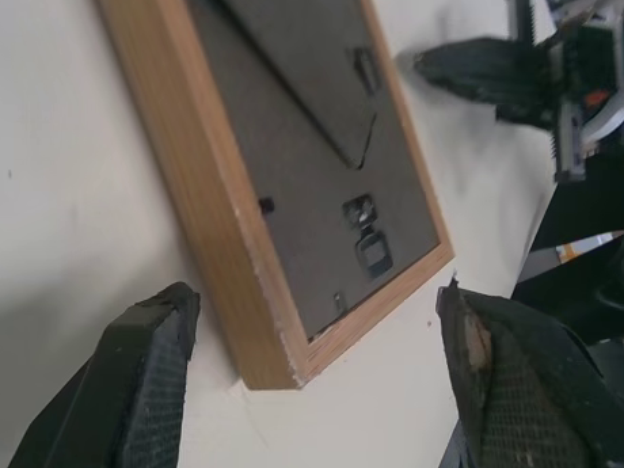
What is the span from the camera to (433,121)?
0.31 meters

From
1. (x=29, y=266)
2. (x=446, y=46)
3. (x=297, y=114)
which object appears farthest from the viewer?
(x=446, y=46)

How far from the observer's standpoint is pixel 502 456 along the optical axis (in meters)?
0.08

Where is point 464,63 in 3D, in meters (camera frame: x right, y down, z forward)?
(0.080, -0.091, 0.294)

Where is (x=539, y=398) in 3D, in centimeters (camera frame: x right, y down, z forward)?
(2.9, 2.1, 6.9)

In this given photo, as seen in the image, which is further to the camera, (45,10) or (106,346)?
(45,10)

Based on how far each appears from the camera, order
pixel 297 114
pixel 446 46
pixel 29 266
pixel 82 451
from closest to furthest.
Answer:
1. pixel 82 451
2. pixel 29 266
3. pixel 297 114
4. pixel 446 46

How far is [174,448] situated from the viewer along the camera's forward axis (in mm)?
83

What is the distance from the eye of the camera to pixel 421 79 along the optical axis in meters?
0.31

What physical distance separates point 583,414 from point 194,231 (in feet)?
0.33

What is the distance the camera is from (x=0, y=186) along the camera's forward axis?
0.370 feet

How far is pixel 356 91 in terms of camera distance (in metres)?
0.19

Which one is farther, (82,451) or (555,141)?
(555,141)

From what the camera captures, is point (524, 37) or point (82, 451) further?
point (524, 37)

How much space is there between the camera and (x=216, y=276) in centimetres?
14.1

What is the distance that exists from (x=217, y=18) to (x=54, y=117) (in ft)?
0.16

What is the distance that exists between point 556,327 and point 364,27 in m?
0.16

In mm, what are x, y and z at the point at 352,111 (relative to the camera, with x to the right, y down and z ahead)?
(13, -42, 187)

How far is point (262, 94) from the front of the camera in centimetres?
14.9

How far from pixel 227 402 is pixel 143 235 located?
2.13 inches

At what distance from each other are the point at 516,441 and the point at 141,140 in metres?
0.12

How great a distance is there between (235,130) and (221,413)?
0.259ft

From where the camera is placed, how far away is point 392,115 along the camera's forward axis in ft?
0.70
